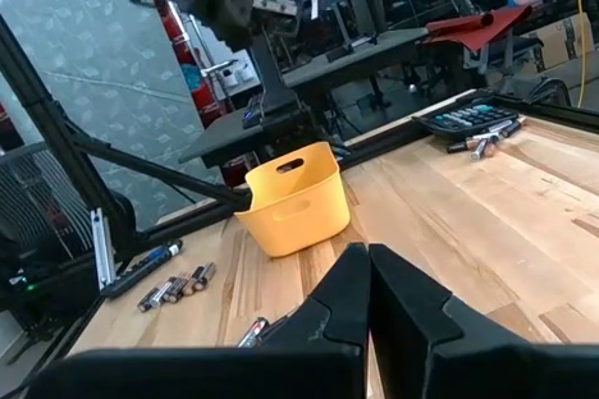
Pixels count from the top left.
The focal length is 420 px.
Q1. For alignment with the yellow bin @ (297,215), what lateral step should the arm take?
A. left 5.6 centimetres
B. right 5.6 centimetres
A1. A

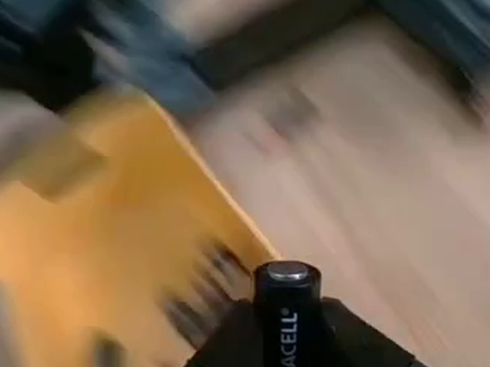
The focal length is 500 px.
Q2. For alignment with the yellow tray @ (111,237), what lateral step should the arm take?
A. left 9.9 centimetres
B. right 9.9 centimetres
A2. A

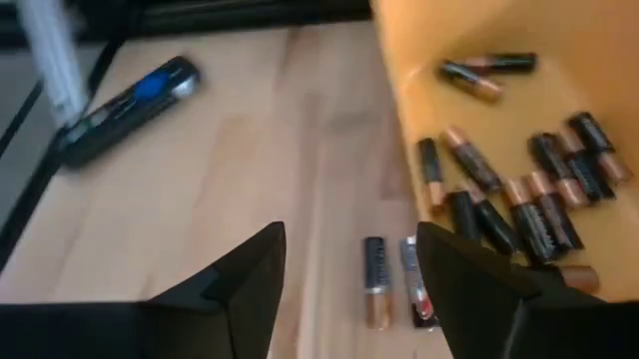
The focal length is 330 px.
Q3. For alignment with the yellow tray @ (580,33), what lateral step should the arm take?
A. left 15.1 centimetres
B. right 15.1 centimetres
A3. B

